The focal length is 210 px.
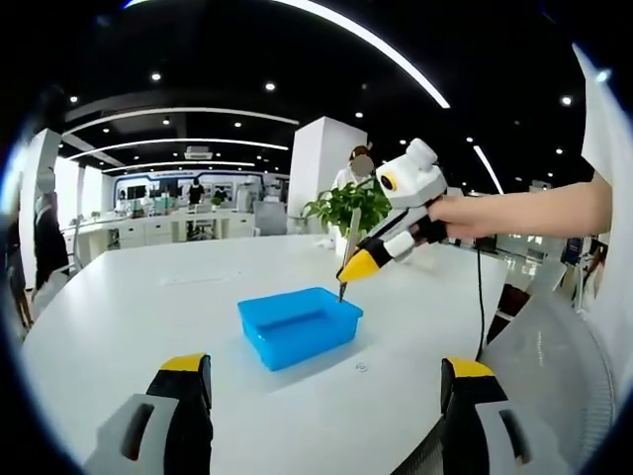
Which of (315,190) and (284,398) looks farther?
(315,190)

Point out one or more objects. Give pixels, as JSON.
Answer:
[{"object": "table", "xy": [148, 306]}]

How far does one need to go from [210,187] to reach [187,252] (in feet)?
14.587

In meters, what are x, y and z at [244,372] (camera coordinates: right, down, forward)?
(-0.110, 0.152, 0.231)

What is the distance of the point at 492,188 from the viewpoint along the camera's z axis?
12.920ft

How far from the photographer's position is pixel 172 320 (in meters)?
0.301

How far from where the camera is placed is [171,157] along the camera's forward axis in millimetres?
3697

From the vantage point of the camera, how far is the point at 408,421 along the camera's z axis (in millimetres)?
169

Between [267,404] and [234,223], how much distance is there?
2.690 m

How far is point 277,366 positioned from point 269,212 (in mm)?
2623

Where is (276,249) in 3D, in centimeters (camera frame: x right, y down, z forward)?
(-22.5, -3.4, 89.8)

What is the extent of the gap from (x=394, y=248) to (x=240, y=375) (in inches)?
9.88

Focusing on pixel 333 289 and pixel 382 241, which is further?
pixel 333 289

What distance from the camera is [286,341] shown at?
0.239m

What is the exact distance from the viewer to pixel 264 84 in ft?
6.769

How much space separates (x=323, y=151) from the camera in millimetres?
2942

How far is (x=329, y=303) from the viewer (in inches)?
15.27
